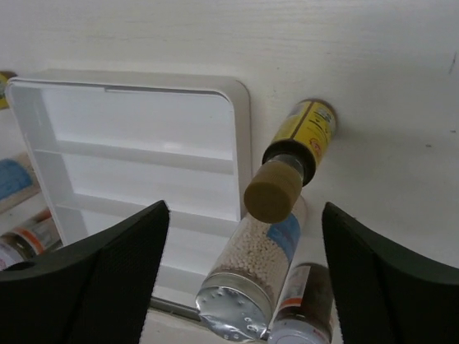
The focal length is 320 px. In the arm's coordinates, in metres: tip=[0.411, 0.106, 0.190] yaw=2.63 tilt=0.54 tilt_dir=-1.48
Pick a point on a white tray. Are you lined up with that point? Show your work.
White tray: pixel (120, 142)
Spot straight below the gripper: (262, 184)
Error right in the picture: about -0.224 m
Error up in the picture: about -0.056 m (measured in the arm's xy plane; from this camera angle, the point appears above the landing spot)
Picture right, in the arm's axes = (cos(yaw), sin(yaw)) = (cos(2.63), sin(2.63)) = (-0.872, 0.490)
Picture up, in the arm's axes = (-sin(yaw), cos(yaw)) = (-0.490, -0.872)
Move = error right * picture right + error up * picture up = -0.224 * (-0.872, 0.490) + (-0.056) * (-0.490, -0.872) = (0.223, -0.061) m
Target = tip + move = (0.411, 0.106) + (0.223, -0.061) = (0.634, 0.045) m
Distance to move = sqrt(0.223^2 + (-0.061)^2) = 0.231 m
Lined up (within 0.02 m)? 0.231 >= 0.02, so no
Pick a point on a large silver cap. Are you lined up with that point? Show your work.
Large silver cap: pixel (235, 309)
Spot straight below the gripper: (262, 184)
Error right in the picture: about -0.020 m
Error up in the picture: about -0.108 m
Picture right, in the arm's axes = (cos(yaw), sin(yaw)) = (cos(2.63), sin(2.63)) = (-0.872, 0.490)
Picture up, in the arm's axes = (-sin(yaw), cos(yaw)) = (-0.490, -0.872)
Move = error right * picture right + error up * picture up = -0.020 * (-0.872, 0.490) + (-0.108) * (-0.490, -0.872) = (0.070, 0.084) m
Target = tip + move = (0.411, 0.106) + (0.070, 0.084) = (0.481, 0.190) m
Distance to move = sqrt(0.070^2 + 0.084^2) = 0.109 m
Lined up (within 0.02 m)? 0.109 >= 0.02, so no
